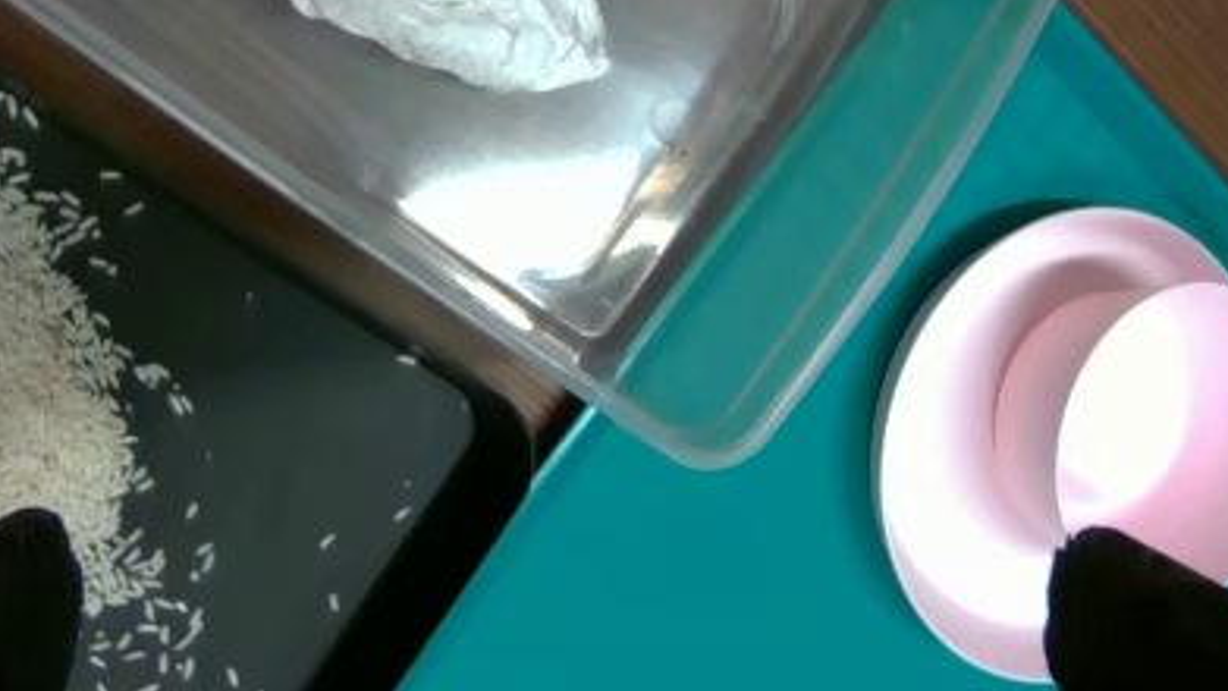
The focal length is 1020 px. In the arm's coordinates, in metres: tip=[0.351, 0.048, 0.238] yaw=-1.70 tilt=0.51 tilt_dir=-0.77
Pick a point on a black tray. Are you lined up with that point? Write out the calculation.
Black tray: pixel (347, 444)
Going straight down, the gripper lands at: (329, 272)
Offset right in the picture ≈ 0.005 m
Offset up in the picture ≈ -0.056 m
Picture right, in the arm's axes = (cos(yaw), sin(yaw)) = (cos(-1.70), sin(-1.70)) = (-0.129, -0.992)
Picture up, in the arm's axes = (-sin(yaw), cos(yaw)) = (0.992, -0.129)
Move = offset right × picture right + offset up × picture up = 0.005 × (-0.129, -0.992) + (-0.056) × (0.992, -0.129) = (-0.056, 0.002) m
Target = tip + move = (0.351, 0.048) + (-0.056, 0.002) = (0.295, 0.050) m
Distance to move = √((-0.056)² + 0.002²) = 0.056 m
Lined up (within 0.02 m)? 0.056 ≥ 0.02, so no
